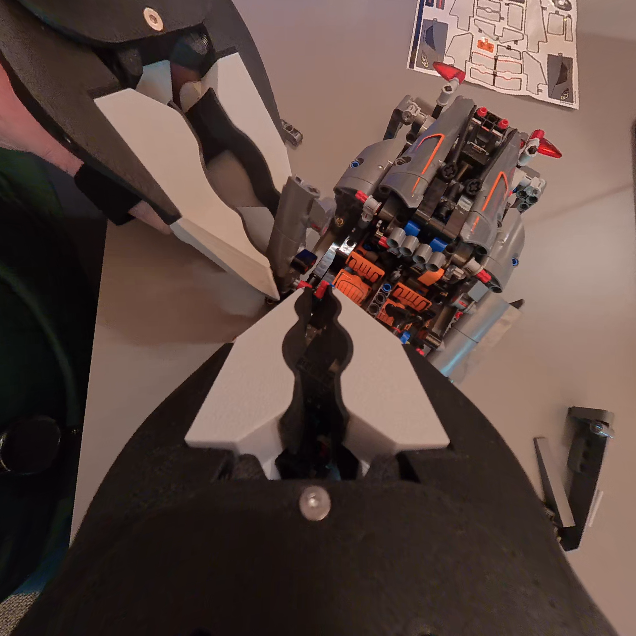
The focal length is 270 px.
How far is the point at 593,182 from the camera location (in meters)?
0.228

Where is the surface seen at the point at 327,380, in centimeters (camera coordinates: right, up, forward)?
(0.5, -3.2, 13.8)

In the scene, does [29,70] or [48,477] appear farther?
[48,477]

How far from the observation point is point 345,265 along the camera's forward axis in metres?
0.166

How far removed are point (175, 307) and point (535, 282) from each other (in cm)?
26.4

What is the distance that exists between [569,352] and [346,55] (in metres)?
0.304

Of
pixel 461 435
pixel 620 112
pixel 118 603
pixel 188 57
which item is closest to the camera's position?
pixel 118 603

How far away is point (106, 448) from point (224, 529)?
0.532 ft

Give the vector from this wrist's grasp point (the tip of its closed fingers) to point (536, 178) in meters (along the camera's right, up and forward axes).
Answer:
(0.142, 0.076, 0.022)

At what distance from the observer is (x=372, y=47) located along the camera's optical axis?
0.239 metres

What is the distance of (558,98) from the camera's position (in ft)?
0.799

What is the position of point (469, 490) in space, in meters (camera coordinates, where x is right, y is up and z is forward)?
(0.031, -0.036, 0.055)

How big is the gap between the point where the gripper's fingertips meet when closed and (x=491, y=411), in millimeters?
144

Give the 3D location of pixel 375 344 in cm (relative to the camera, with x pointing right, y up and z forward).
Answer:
(2.0, -0.9, 9.5)

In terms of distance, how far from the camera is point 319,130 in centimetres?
21.7

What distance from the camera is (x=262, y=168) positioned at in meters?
0.136

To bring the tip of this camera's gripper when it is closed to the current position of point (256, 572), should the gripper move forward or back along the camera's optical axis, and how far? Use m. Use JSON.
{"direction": "back", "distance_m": 0.111}

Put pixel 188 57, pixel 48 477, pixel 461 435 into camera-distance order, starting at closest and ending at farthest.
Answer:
pixel 461 435 < pixel 188 57 < pixel 48 477

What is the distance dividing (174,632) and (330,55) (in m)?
0.338

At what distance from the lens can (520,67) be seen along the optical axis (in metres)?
0.247

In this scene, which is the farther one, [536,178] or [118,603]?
[536,178]

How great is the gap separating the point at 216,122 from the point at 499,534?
0.551 ft

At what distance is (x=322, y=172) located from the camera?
0.210m

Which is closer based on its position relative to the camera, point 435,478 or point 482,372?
point 435,478

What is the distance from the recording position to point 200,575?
1.61 inches

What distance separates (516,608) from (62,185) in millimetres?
326

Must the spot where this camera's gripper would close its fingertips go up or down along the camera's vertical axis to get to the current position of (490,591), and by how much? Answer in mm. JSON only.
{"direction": "down", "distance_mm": 56}
